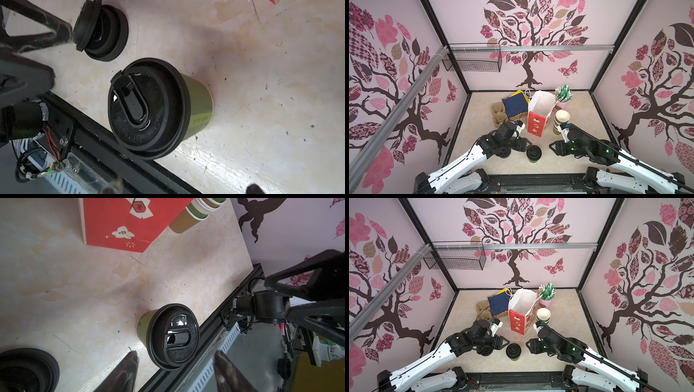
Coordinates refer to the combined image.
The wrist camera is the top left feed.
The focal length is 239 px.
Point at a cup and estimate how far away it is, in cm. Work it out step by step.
Pixel: (147, 107)
Edges: (127, 66), (182, 141)
Size in pixels = sqrt((182 - 127)^2 + (141 - 66)^2) = 93 px
Actual size ≈ 8.1 cm
Depth = focal length * actual size / size in pixels = 239 * 8.1 / 93 = 20.8 cm
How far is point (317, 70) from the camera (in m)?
0.257
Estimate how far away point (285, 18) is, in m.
0.280
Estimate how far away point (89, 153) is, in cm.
41.0
